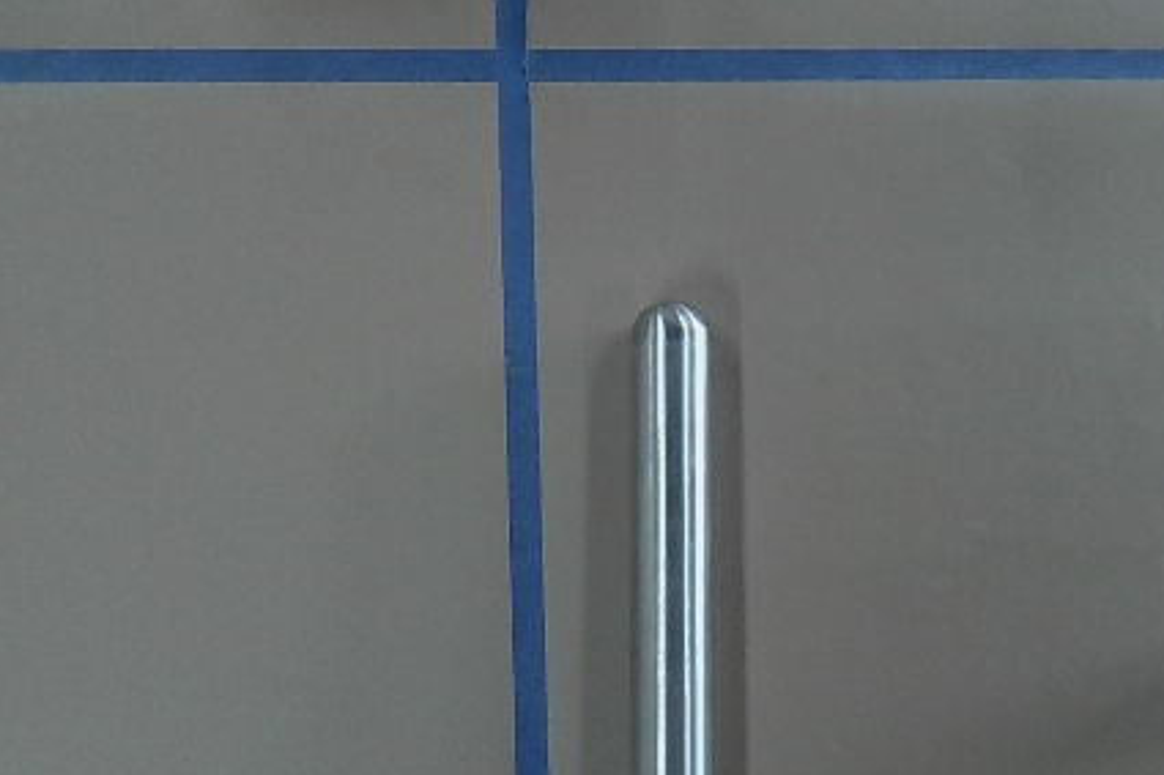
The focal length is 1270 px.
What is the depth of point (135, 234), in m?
0.37
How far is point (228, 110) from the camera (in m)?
0.38
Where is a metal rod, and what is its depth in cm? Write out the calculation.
Location: (669, 658)
Edge pixels: (636, 603), (707, 603)
Span in the image = 707 - 636 = 71 px
Actual span: about 2.1 cm
Distance from the camera = focal length * actual span / span in the image = 1270 * 2.1 / 71 = 37.6 cm
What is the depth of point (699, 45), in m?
0.39
